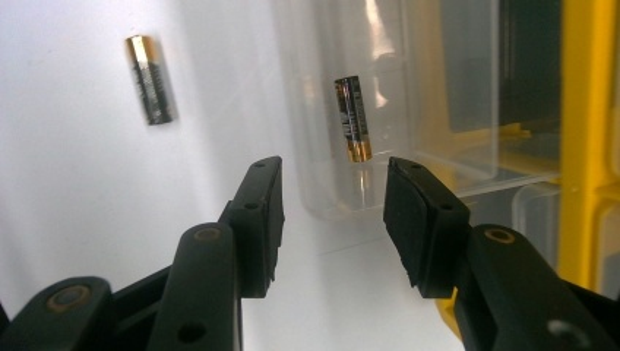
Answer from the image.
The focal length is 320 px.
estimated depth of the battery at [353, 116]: 19 cm
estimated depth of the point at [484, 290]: 6 cm
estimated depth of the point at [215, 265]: 6 cm
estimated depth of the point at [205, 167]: 21 cm
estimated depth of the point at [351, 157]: 20 cm
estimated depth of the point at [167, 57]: 19 cm
